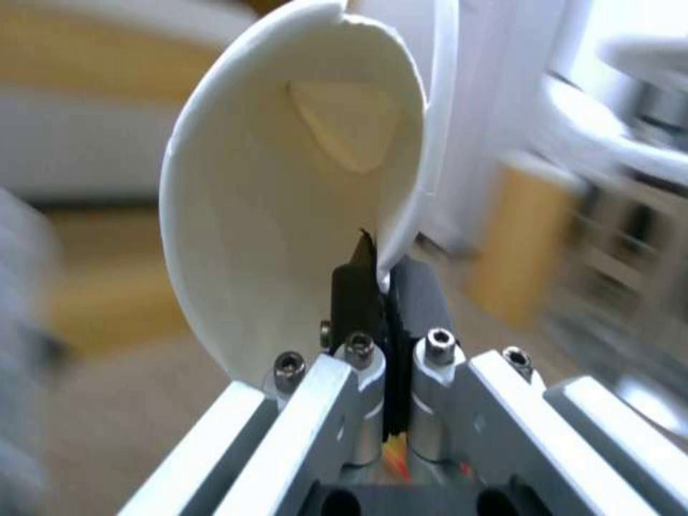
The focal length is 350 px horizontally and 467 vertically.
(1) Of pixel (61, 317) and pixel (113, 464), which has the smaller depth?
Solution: pixel (113, 464)
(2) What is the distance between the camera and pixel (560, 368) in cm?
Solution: 106.1
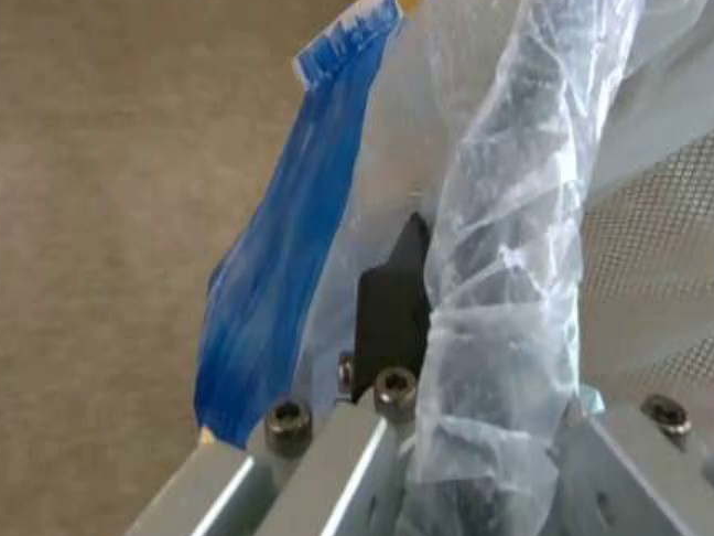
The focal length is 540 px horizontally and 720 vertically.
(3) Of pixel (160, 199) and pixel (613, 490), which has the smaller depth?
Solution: pixel (613, 490)
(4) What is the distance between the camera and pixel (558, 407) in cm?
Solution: 9.6
